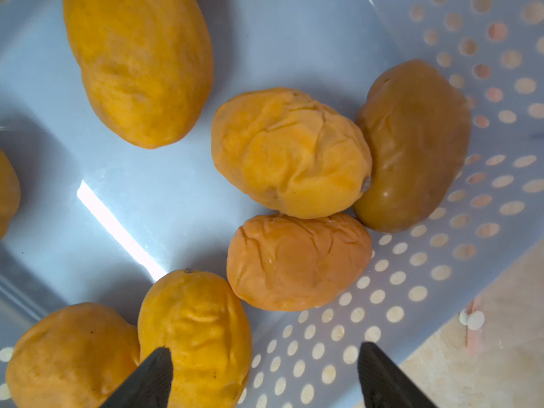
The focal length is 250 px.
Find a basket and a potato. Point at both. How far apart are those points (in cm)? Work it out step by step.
Basket: pixel (522, 117), depth: about 12.7 cm
Potato: pixel (202, 331), depth: about 13.5 cm
Gap in the image plane: about 19.4 cm
Depth gap = 13.5 - 12.7 = 0.8 cm
Straight-line distance = sqrt(gap in the image plane^2 + depth gap^2) = sqrt(19.4^2 + 0.8^2) = 19.4 cm
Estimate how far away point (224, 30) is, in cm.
15.0
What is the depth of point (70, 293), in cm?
17.5
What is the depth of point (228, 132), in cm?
12.7
